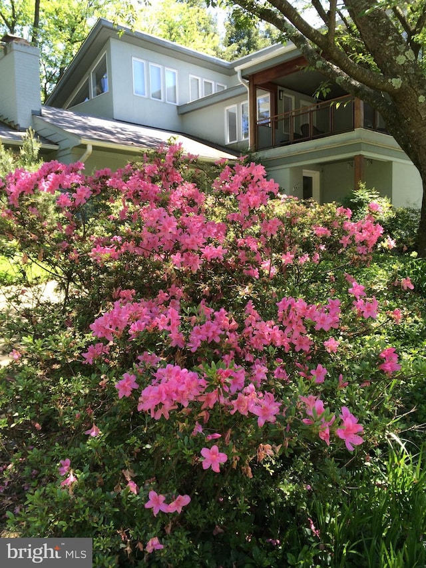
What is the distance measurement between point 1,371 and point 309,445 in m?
1.63

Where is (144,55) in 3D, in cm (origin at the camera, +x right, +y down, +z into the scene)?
(-270, -902, 1714)

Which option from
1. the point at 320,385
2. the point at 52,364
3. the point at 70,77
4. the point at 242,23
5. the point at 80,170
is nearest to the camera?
the point at 320,385

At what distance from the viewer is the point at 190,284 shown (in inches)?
103

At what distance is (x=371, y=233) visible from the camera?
9.90 ft

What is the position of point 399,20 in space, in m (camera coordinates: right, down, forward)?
(3.05, -4.31, 7.10)

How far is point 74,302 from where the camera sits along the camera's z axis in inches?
126

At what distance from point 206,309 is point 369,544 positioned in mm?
1290

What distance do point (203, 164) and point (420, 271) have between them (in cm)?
334

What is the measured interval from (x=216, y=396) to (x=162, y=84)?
18632mm

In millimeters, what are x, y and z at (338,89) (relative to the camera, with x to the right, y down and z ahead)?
(4710, -7297, 16281)

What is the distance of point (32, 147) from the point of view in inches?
396

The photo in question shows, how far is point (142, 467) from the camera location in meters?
1.89

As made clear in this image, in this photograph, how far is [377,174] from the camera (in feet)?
49.3

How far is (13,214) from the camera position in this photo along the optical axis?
3045 millimetres

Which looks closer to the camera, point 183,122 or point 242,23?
point 242,23

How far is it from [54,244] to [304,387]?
213 cm

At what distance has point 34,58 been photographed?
13.5m

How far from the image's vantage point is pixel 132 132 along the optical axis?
14.6 m

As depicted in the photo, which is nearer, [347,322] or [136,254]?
[347,322]

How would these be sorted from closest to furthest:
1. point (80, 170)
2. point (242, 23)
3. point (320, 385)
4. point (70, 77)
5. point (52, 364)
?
point (320, 385) → point (52, 364) → point (80, 170) → point (242, 23) → point (70, 77)

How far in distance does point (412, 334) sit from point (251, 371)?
2640mm

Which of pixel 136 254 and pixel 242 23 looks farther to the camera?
pixel 242 23
